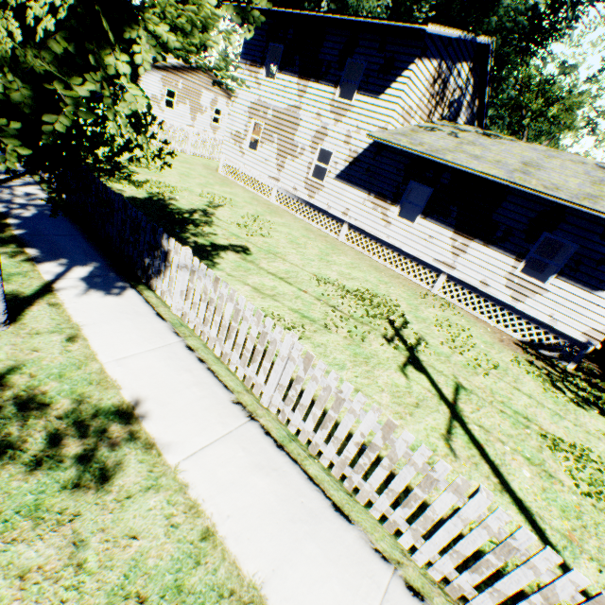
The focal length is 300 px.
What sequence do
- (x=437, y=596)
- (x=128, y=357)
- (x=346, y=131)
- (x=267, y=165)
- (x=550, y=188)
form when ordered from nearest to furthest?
(x=437, y=596)
(x=128, y=357)
(x=550, y=188)
(x=346, y=131)
(x=267, y=165)

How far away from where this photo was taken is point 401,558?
3178 millimetres

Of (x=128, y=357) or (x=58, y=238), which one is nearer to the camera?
(x=128, y=357)

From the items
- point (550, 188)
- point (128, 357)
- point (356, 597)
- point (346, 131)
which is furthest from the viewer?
point (346, 131)

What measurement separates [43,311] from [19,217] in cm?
355

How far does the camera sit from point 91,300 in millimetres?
4977

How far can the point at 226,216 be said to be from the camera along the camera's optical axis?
38.9 ft

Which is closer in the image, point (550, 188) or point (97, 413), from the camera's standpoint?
point (97, 413)

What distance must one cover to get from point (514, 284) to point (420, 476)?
9245mm

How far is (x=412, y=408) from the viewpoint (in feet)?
18.2

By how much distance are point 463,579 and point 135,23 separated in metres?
5.61

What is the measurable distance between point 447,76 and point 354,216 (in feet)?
24.9

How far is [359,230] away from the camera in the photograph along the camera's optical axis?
14117mm

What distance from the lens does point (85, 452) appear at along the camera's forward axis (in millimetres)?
3025

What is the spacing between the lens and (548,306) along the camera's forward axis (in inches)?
403

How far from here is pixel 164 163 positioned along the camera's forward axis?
177 inches

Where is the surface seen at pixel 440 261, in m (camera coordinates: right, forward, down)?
(5.51, 12.11, -1.65)

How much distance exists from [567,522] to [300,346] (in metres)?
4.87

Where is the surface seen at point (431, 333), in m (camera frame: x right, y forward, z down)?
(3.79, 8.88, 0.90)

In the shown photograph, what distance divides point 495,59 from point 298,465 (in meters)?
30.7

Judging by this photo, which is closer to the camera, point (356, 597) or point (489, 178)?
point (356, 597)

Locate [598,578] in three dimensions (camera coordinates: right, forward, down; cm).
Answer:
(381, 388, 354)

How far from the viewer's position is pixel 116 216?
632 cm
